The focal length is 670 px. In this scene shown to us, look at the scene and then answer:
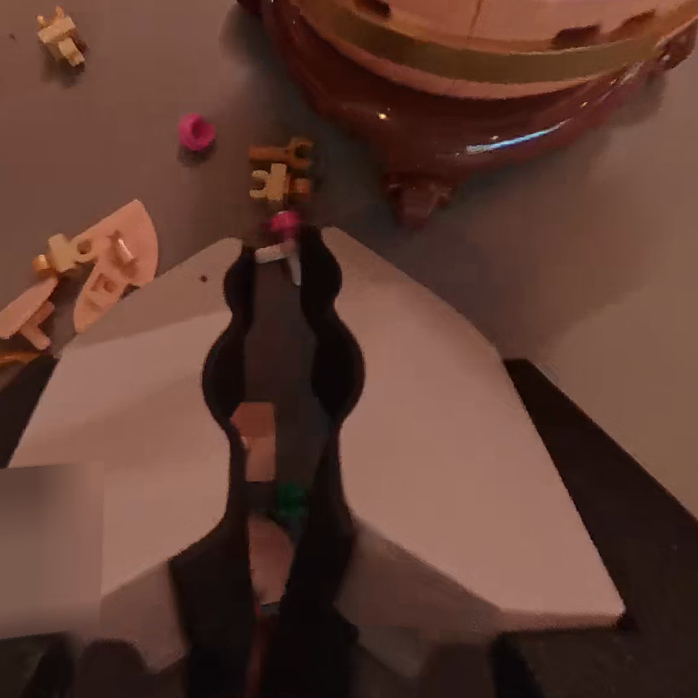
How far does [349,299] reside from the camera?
0.345ft

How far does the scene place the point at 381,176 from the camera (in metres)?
0.146

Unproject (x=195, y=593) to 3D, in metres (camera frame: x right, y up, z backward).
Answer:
(-0.016, -0.025, -0.070)

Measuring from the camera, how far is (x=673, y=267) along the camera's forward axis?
0.145m

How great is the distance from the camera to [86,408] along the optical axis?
8.3cm

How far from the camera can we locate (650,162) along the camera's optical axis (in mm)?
147

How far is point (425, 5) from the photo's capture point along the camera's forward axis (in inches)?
3.14

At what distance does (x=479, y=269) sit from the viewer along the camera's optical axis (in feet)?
0.475

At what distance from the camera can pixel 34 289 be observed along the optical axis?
0.138m

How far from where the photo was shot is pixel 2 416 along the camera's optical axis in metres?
0.081
